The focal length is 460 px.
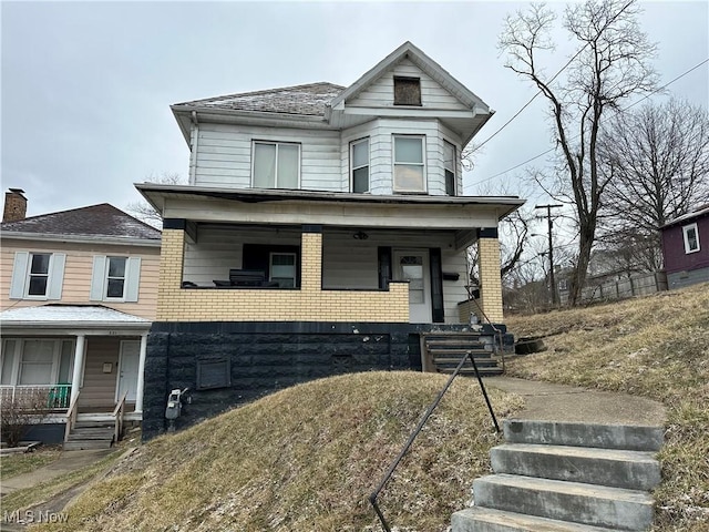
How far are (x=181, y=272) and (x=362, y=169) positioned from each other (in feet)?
17.2

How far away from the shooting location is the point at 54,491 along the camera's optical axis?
7559mm

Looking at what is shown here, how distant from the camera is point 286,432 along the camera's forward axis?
612cm

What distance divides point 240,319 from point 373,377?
3465mm

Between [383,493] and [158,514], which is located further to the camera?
[158,514]

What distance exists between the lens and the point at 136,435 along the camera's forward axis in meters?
12.4

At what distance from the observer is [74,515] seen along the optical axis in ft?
18.7

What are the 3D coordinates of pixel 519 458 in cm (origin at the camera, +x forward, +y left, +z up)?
(394, -140, -163)

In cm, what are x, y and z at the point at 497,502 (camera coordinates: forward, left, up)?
(361, -112, -184)

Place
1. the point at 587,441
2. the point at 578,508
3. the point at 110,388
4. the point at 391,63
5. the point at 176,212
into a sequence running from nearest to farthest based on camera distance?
1. the point at 578,508
2. the point at 587,441
3. the point at 176,212
4. the point at 391,63
5. the point at 110,388

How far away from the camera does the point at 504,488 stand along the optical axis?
358 cm

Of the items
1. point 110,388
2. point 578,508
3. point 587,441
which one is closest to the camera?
point 578,508

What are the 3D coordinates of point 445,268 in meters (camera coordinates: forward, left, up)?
(12.31, -2.43, -0.07)

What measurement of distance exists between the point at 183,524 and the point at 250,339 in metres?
4.43

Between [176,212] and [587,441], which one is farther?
[176,212]

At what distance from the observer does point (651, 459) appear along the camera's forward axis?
3488mm

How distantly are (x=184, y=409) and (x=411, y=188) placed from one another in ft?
23.3

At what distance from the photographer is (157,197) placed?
945 centimetres

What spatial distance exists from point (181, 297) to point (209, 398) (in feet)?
6.64

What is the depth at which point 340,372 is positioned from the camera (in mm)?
9211

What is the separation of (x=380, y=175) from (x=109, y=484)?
8.33m

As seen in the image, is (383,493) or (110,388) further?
(110,388)

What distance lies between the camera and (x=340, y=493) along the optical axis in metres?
4.38
